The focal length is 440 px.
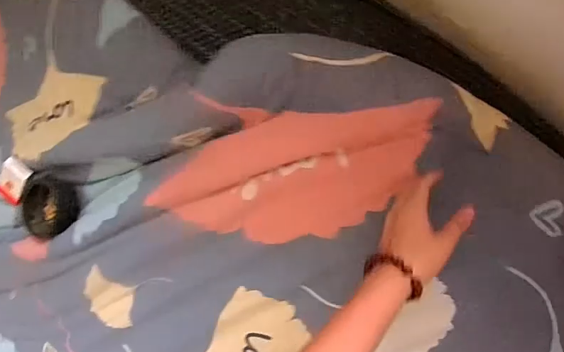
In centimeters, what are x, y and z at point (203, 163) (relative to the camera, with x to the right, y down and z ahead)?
(-10.8, -1.9, 59.8)

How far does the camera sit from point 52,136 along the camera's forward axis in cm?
69.4

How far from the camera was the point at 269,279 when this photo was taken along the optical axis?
0.595 meters

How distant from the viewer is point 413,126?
54.4 centimetres

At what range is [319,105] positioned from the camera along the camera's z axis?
0.558m

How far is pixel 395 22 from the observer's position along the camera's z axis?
600 mm

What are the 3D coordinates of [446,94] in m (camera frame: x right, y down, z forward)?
(0.205, -0.109, 0.522)

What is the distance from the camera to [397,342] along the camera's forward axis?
538 millimetres

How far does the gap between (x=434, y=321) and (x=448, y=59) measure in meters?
0.367

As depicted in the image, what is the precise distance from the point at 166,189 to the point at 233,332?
230 mm

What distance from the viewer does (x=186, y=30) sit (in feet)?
2.156

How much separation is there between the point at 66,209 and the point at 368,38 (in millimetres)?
552

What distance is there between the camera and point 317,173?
58.1 centimetres

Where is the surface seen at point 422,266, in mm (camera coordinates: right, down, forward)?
(138, 86, 407)

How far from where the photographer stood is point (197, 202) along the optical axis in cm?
60.4
